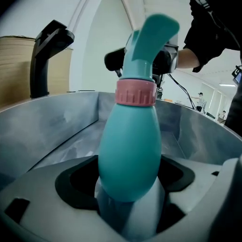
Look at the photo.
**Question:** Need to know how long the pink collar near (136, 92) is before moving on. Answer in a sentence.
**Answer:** It's 4.2 cm long.

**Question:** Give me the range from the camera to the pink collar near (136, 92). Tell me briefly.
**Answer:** 6.5 cm, roughly.

